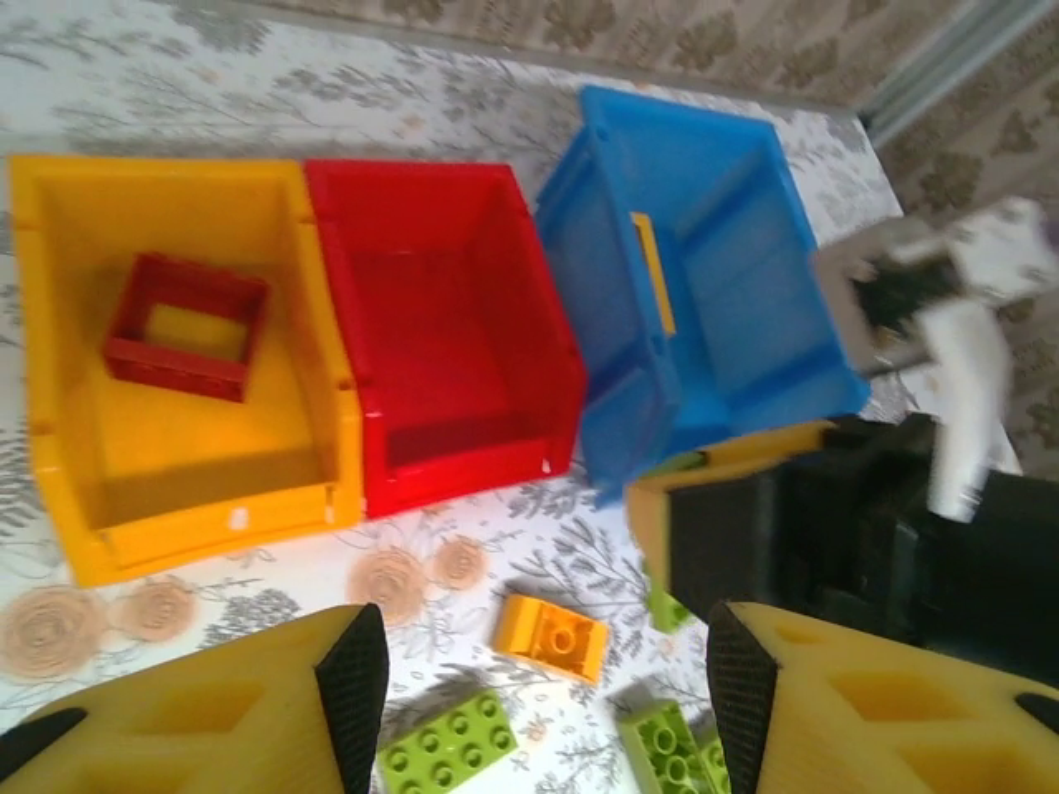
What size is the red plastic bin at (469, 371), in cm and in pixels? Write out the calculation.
Actual size ≈ 18.0 cm
Edges: (426, 164), (483, 488)
Apparent size = √((483 - 426)² + (488 - 164)²) = 329 px
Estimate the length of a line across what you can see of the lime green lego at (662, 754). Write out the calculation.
Actual size ≈ 3.7 cm
Edges: (633, 765), (693, 743)
Apparent size = √((693 - 633)² + (765 - 743)²) = 64 px
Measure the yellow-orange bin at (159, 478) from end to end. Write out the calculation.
Actual size ≈ 18.2 cm
Edges: (175, 161), (204, 557)
Apparent size = √((204 - 175)² + (557 - 161)²) = 397 px
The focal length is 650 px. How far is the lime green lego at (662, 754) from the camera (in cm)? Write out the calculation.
Depth = focal length · actual size / apparent size = 650 · 3.7 / 64 = 37.6 cm
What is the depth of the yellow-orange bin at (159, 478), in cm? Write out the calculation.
Depth = focal length · actual size / apparent size = 650 · 18.2 / 397 = 29.8 cm
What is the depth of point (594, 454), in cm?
39.9
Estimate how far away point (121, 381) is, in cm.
32.2
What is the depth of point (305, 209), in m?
0.314
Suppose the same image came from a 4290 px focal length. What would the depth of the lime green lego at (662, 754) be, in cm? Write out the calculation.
Depth = focal length · actual size / apparent size = 4290 · 3.7 / 64 = 248.0 cm
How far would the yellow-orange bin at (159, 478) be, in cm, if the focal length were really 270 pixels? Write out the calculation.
Depth = focal length · actual size / apparent size = 270 · 18.2 / 397 = 12.4 cm
